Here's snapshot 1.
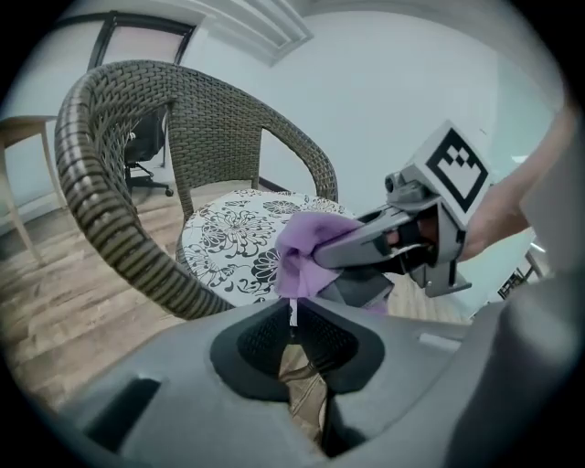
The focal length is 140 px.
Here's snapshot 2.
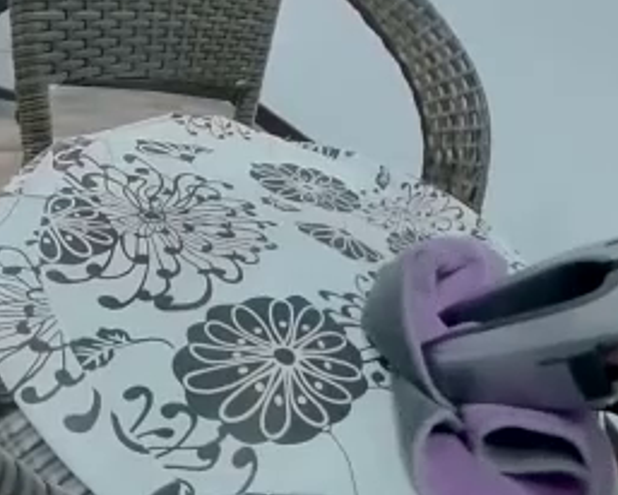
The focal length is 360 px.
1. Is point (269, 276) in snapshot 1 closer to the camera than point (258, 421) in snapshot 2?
no
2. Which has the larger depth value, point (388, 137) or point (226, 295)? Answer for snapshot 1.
point (388, 137)
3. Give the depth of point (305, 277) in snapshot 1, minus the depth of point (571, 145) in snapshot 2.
-33 inches
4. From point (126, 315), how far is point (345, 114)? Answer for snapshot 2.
61 inches
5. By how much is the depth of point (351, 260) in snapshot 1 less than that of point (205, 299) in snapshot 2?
1 inch
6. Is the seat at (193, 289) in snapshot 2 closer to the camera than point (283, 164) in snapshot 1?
yes
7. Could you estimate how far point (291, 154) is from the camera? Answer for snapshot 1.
56 inches
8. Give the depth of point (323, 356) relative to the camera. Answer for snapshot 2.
6 inches
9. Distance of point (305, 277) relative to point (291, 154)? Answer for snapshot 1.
61 inches
